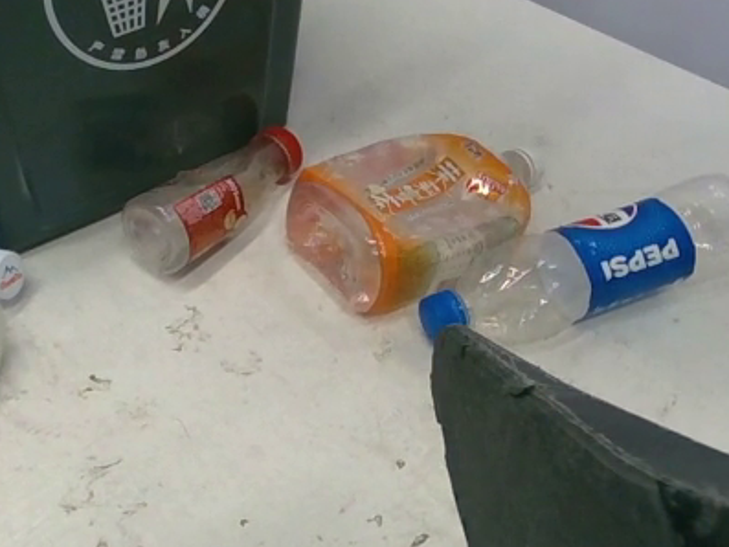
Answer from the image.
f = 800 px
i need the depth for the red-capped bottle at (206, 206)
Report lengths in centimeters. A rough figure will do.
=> ~51 cm
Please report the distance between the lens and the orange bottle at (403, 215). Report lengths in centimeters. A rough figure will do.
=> ~52 cm
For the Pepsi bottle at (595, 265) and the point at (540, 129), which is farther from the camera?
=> the point at (540, 129)
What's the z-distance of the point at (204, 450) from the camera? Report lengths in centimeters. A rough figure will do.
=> ~45 cm
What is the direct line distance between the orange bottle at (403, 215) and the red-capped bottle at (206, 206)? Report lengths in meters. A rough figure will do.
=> ~0.13 m
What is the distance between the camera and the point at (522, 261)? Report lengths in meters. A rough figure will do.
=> ~0.53 m
